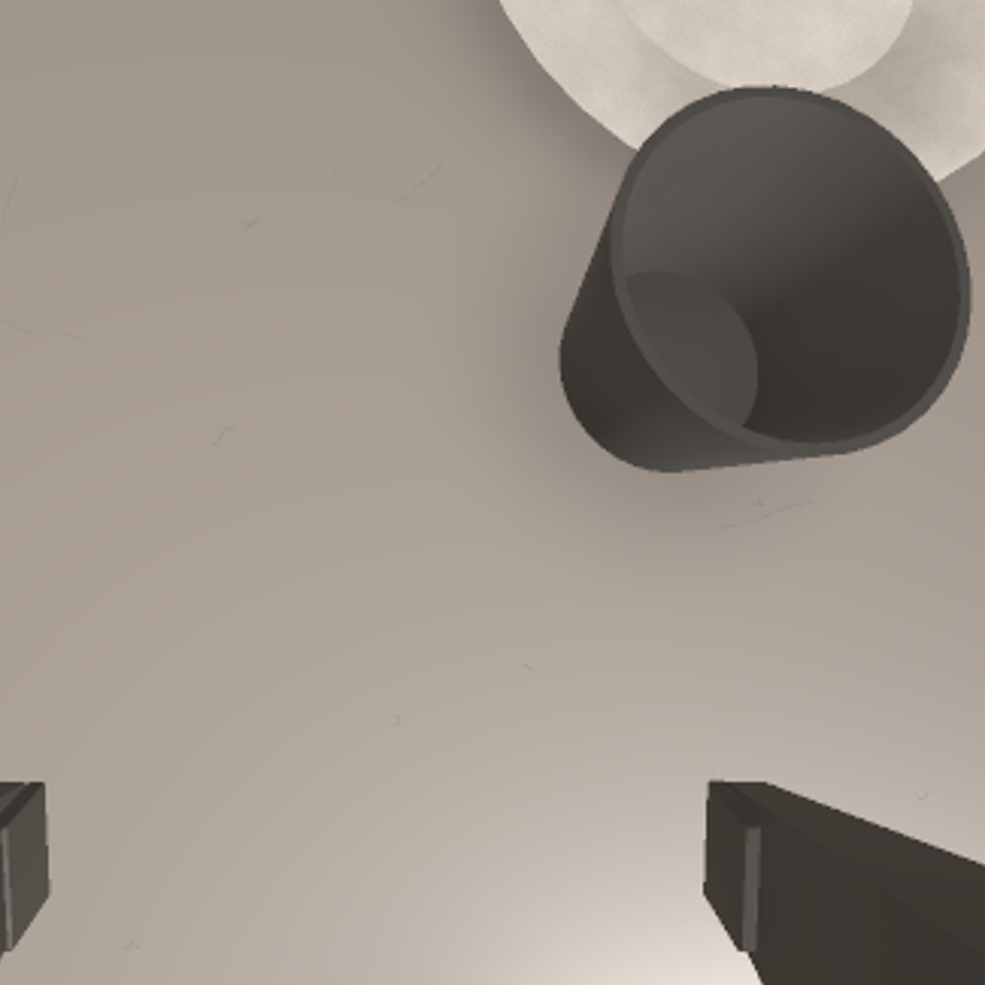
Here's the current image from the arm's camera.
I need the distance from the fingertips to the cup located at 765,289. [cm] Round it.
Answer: 23 cm
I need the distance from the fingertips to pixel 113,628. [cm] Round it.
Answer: 15 cm
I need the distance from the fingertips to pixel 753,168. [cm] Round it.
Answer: 21 cm
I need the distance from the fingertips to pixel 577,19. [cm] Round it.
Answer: 27 cm
